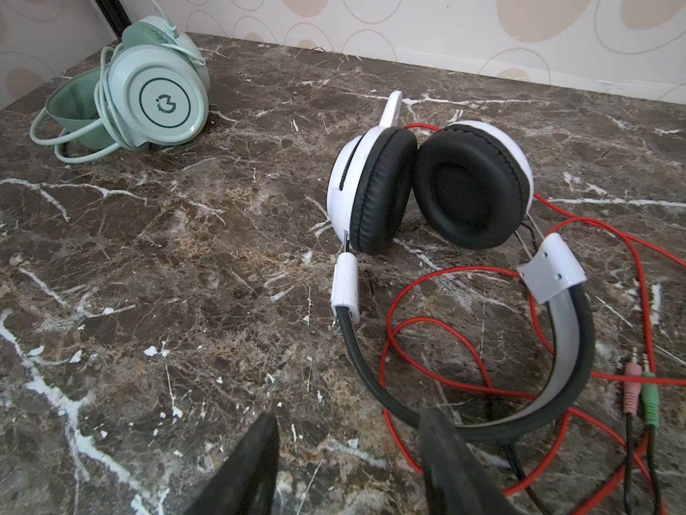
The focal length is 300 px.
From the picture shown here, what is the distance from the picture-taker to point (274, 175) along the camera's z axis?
1.143 ft

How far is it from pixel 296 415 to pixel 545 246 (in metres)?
0.21

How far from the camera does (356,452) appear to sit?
198 millimetres

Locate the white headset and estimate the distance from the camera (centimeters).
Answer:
[467, 187], 22.4 centimeters

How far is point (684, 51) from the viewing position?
0.33 m

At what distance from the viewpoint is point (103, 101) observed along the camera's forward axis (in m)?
0.33

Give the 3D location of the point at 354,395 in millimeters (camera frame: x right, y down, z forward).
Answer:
(9, 94, 217)

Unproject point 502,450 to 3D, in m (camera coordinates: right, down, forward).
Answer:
(0.105, 0.118, 0.191)

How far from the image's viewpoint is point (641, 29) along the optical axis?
33.3cm

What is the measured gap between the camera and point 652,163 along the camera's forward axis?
0.31 meters

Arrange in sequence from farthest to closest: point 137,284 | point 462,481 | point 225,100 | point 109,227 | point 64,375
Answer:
point 225,100 → point 109,227 → point 137,284 → point 64,375 → point 462,481

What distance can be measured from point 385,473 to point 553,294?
6.30 inches

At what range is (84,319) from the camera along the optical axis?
0.881 feet

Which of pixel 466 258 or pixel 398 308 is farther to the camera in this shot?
pixel 466 258

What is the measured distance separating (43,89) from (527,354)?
2.538ft

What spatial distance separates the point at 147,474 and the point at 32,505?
2.93 inches

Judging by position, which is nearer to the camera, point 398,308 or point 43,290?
point 398,308

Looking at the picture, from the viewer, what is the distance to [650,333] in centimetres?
21.9

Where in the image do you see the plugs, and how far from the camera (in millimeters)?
(652, 403), 190 millimeters
